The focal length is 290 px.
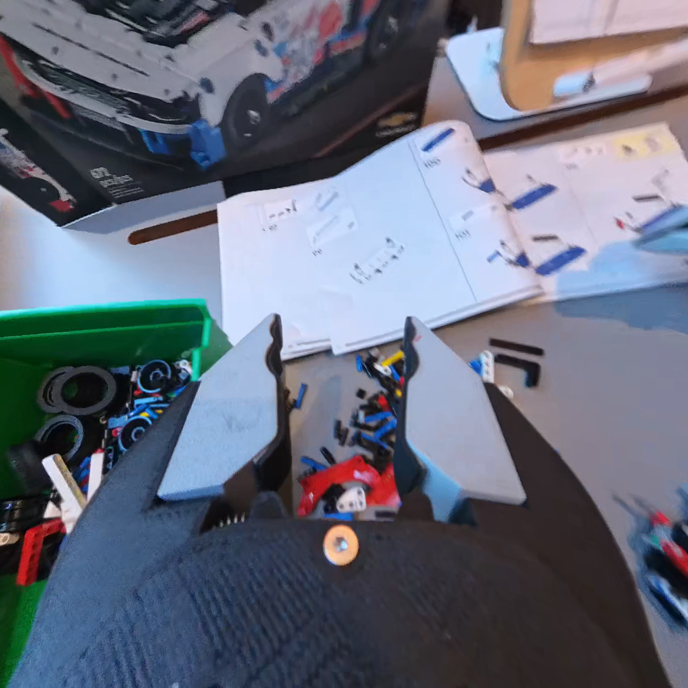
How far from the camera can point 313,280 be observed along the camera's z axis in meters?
0.290

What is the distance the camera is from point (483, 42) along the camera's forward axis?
40.0 centimetres

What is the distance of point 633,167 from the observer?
0.326 meters

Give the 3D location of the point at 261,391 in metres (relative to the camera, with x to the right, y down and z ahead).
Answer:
(-0.025, 0.014, 0.088)

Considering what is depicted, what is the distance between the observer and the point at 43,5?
0.654ft

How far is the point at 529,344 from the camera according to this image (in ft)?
0.900

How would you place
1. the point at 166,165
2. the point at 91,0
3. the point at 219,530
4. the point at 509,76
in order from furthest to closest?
1. the point at 166,165
2. the point at 509,76
3. the point at 91,0
4. the point at 219,530

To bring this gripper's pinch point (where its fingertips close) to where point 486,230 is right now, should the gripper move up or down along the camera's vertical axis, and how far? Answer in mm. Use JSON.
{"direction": "up", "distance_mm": 89}

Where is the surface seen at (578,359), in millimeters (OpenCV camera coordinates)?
(218, 15, 268)

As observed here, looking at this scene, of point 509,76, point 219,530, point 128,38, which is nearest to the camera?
point 219,530

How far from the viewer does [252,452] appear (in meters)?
0.069

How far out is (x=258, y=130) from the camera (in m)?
0.312

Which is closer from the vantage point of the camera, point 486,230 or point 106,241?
point 486,230

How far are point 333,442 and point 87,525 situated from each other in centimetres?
21.0

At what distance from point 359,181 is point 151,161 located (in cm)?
22.5

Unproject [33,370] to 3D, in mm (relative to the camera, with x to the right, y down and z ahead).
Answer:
(-278, 24, 258)

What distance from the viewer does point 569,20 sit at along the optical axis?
0.243 metres

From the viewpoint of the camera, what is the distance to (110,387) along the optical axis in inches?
9.97

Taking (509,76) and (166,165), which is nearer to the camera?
(509,76)

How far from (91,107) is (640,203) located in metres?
0.551

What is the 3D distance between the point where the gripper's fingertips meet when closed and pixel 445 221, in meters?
0.192

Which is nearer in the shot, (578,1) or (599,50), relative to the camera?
(578,1)

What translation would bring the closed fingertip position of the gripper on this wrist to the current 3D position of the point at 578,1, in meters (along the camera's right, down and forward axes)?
(0.193, -0.267, 0.085)

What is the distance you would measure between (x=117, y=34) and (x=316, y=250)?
0.709ft

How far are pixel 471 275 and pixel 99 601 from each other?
284 mm

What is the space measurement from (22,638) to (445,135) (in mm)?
563

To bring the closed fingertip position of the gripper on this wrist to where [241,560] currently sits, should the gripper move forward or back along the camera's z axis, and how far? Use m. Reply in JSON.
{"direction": "back", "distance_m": 0.104}
